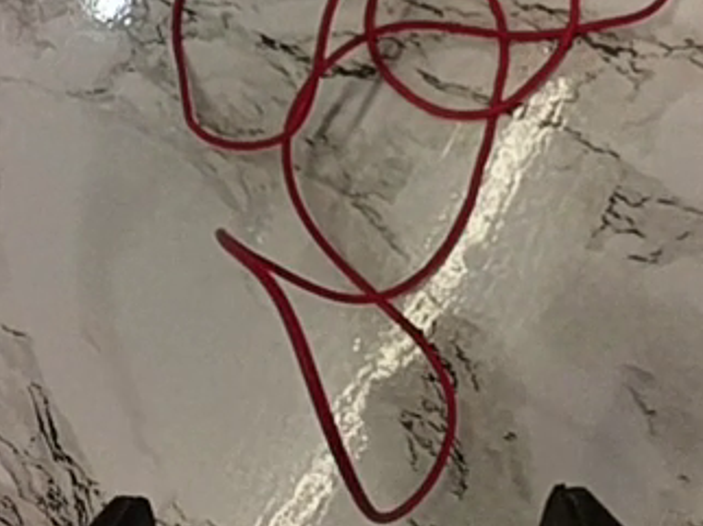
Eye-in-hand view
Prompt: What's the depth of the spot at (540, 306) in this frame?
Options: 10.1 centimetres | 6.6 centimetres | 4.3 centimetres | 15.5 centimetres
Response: 15.5 centimetres

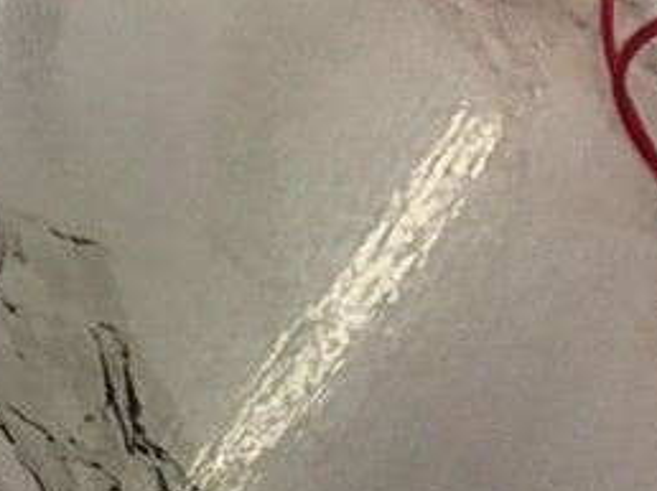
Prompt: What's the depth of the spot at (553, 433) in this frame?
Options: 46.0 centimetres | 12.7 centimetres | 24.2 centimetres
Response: 12.7 centimetres

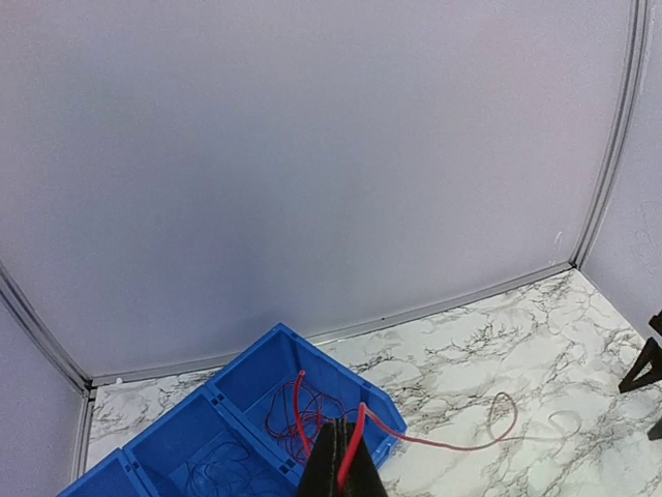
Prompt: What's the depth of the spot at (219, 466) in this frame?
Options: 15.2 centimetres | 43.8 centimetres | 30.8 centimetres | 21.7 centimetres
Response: 43.8 centimetres

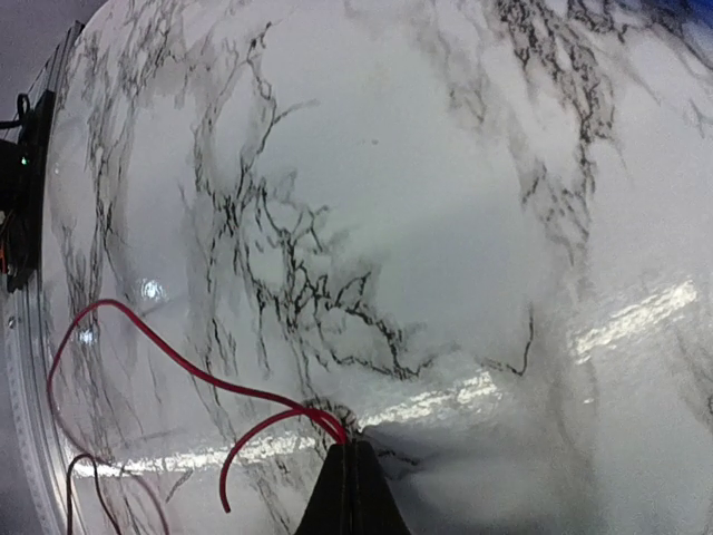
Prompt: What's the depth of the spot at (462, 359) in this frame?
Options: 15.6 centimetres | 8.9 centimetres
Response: 8.9 centimetres

